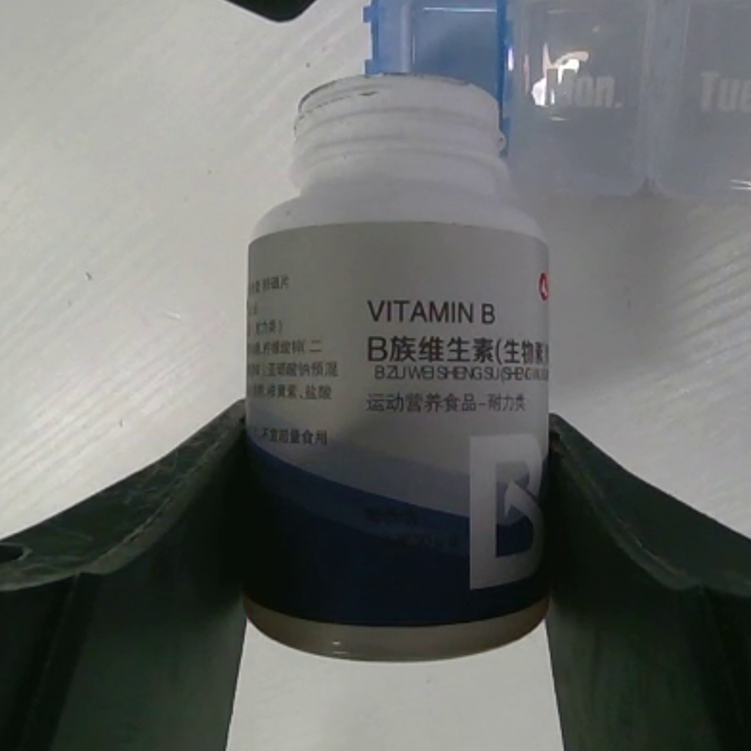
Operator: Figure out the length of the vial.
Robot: I make the vial about 8.3 centimeters.
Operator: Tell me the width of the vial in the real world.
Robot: I'd estimate 4.6 centimeters.
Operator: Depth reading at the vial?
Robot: 10.3 centimeters from the camera.
